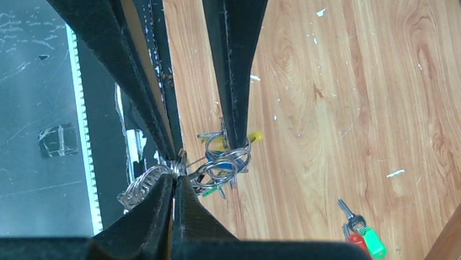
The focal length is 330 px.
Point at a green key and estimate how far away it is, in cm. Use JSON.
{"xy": [375, 246], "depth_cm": 45.4}
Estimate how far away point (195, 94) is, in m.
0.479
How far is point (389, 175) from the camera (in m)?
0.462
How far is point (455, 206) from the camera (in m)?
0.456
